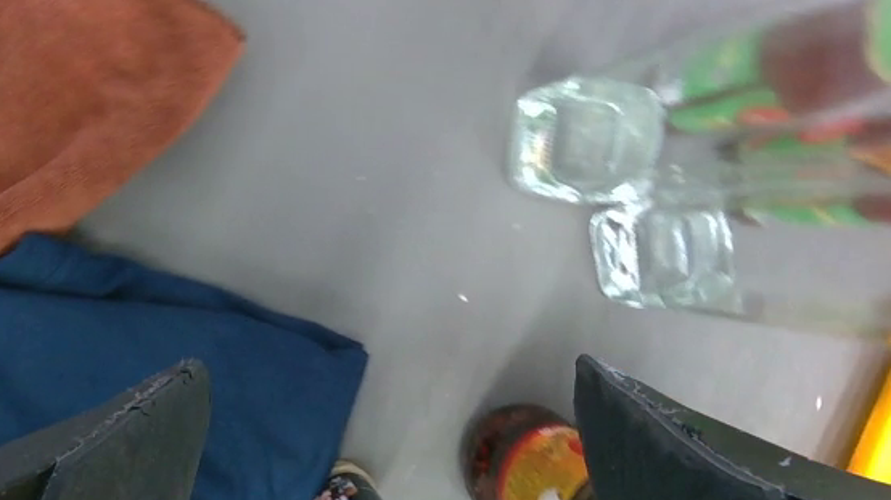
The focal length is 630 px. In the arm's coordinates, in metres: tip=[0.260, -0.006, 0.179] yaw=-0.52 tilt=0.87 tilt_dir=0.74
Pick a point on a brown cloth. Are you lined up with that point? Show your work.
Brown cloth: at (7, 97)
Going straight down, the gripper lands at: (278, 312)
Offset right in the picture ≈ -0.110 m
Offset up in the picture ≈ 0.091 m
Picture right, in the arm's axes = (cos(yaw), sin(yaw)) = (cos(-0.52), sin(-0.52)) = (0.868, -0.497)
Picture up, in the arm's axes = (-sin(yaw), cos(yaw)) = (0.497, 0.868)
Move = offset right * picture right + offset up * picture up = -0.110 * (0.868, -0.497) + 0.091 * (0.497, 0.868) = (-0.050, 0.134) m
Target = tip + move = (0.260, -0.006) + (-0.050, 0.134) = (0.210, 0.128) m
Length of the move = sqrt((-0.050)^2 + 0.134^2) = 0.143 m
Lined up (within 0.02 m)? 0.143 >= 0.02, so no
